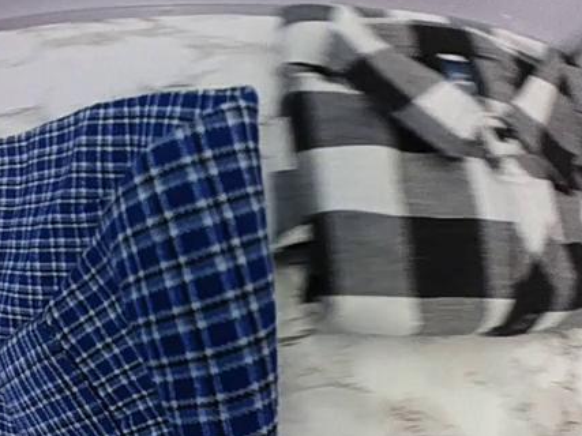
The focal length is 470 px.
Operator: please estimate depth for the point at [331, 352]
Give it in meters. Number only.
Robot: 0.217
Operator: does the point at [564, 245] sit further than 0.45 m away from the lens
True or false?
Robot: false
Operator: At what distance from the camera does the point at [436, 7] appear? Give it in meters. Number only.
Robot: 0.352
